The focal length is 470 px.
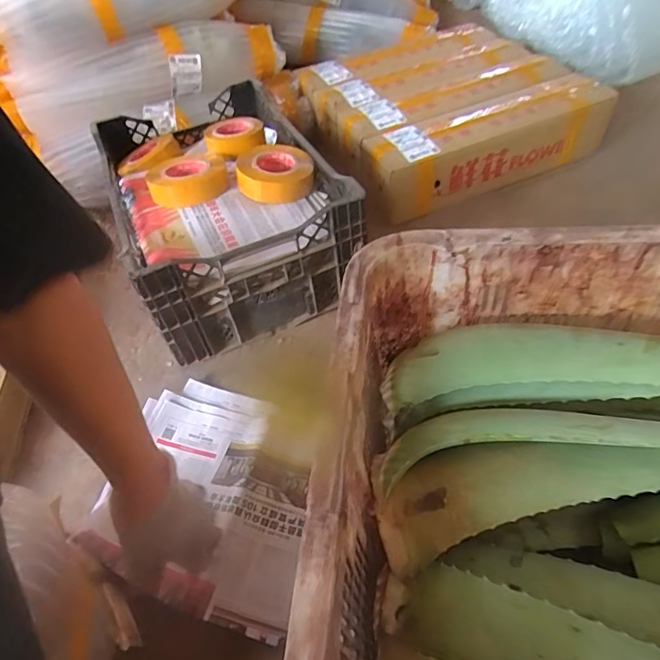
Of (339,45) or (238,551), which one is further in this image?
(339,45)

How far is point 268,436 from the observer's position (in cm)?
74.4

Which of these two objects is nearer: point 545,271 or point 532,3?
point 545,271

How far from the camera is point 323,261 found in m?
0.840

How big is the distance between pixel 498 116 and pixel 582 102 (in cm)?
24.6

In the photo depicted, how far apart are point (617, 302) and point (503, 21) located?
1.610 metres

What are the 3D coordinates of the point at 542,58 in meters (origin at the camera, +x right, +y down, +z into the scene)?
(0.573, -0.733, 1.265)

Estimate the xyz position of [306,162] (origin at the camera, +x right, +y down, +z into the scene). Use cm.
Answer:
(-4.6, -33.0, 92.0)

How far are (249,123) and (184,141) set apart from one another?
0.764 feet

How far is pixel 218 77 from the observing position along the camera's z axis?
4.044 ft

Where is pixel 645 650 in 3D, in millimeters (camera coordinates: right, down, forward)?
(243, 247, 361)

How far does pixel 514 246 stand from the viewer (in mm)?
473

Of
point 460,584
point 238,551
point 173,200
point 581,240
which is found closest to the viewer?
point 460,584

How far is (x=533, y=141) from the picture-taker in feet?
3.632

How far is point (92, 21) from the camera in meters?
1.094

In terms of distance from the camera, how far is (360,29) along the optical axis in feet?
5.283

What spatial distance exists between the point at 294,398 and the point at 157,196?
45.9cm

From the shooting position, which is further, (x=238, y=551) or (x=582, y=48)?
(x=582, y=48)

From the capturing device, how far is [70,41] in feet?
3.699

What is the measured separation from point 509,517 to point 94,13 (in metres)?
1.325

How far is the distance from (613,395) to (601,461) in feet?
0.235

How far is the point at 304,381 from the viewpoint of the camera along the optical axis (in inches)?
32.87

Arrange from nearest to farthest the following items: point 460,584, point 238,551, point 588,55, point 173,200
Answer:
1. point 460,584
2. point 238,551
3. point 173,200
4. point 588,55
